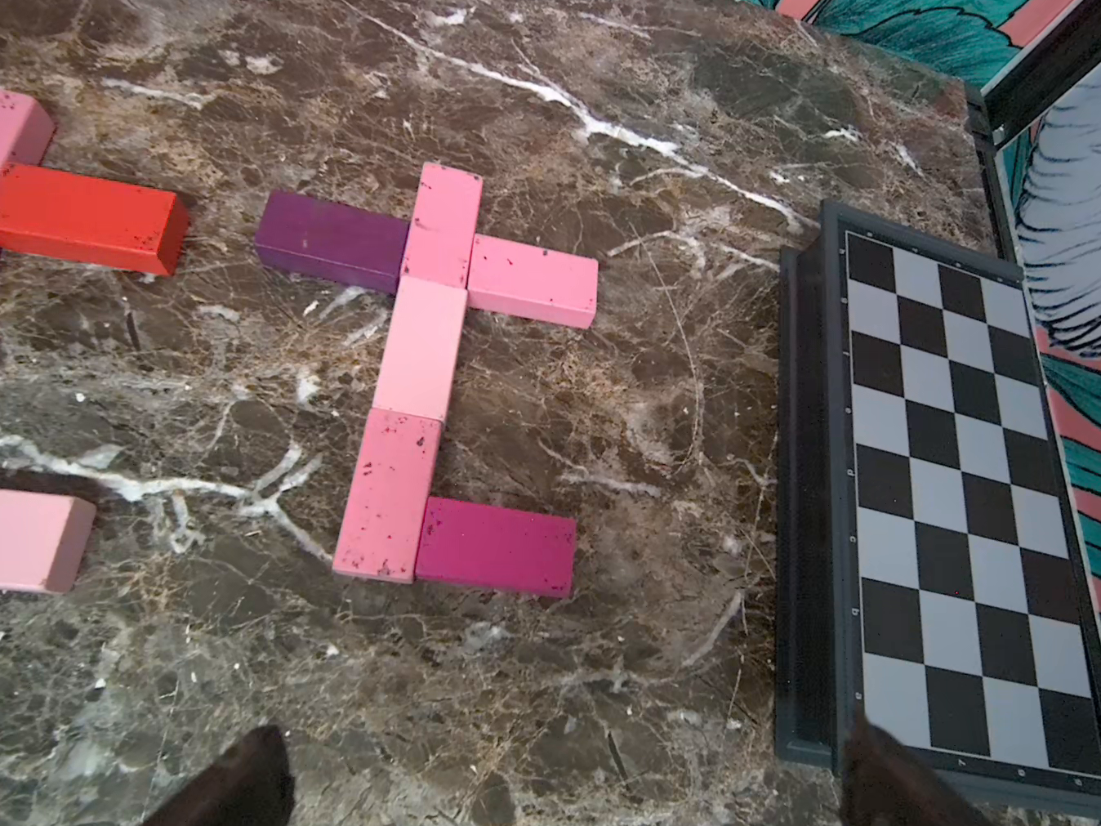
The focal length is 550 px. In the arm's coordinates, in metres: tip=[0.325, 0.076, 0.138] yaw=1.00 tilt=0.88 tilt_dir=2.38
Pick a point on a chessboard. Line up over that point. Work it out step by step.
Chessboard: pixel (936, 616)
Where the gripper would land: (491, 714)
Offset right in the picture ≈ 0.177 m
Offset up in the picture ≈ 0.035 m
Picture right, in the arm's axes = (cos(yaw), sin(yaw)) = (cos(1.00), sin(1.00)) = (0.540, 0.841)
Picture up, in the arm's axes = (-sin(yaw), cos(yaw)) = (-0.841, 0.540)
Move = offset right · picture right + offset up · picture up = 0.177 · (0.540, 0.841) + 0.035 · (-0.841, 0.540) = (0.066, 0.168) m
New position = tip + move = (0.325, 0.076) + (0.066, 0.168) = (0.391, 0.244) m
Length of the move = √(0.066² + 0.168²) = 0.180 m
Lined up to begin with (within 0.02 m)? 0.180 ≥ 0.02, so no
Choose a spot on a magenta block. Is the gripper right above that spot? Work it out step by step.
Magenta block: pixel (489, 548)
Where the gripper would land: (491, 714)
Offset right in the picture ≈ -0.006 m
Offset up in the picture ≈ 0.056 m
Picture right, in the arm's axes = (cos(yaw), sin(yaw)) = (cos(1.00), sin(1.00)) = (0.540, 0.841)
Picture up, in the arm's axes = (-sin(yaw), cos(yaw)) = (-0.841, 0.540)
Move = offset right · picture right + offset up · picture up = -0.006 · (0.540, 0.841) + 0.056 · (-0.841, 0.540) = (-0.050, 0.025) m
New position = tip + move = (0.325, 0.076) + (-0.050, 0.025) = (0.275, 0.101) m
Length of the move = √((-0.050)² + 0.025²) = 0.056 m
Lined up (within 0.02 m)? 0.056 ≥ 0.02, so no
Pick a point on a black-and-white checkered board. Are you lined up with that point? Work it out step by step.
Black-and-white checkered board: pixel (973, 684)
Where the gripper would land: (491, 714)
Offset right in the picture ≈ 0.190 m
Offset up in the picture ≈ 0.011 m
Picture right, in the arm's axes = (cos(yaw), sin(yaw)) = (cos(1.00), sin(1.00)) = (0.540, 0.841)
Picture up, in the arm's axes = (-sin(yaw), cos(yaw)) = (-0.841, 0.540)
Move = offset right · picture right + offset up · picture up = 0.190 · (0.540, 0.841) + 0.011 · (-0.841, 0.540) = (0.093, 0.166) m
New position = tip + move = (0.325, 0.076) + (0.093, 0.166) = (0.418, 0.242) m
Length of the move = √(0.093² + 0.166²) = 0.190 m
Lined up (within 0.02 m)? 0.190 ≥ 0.02, so no
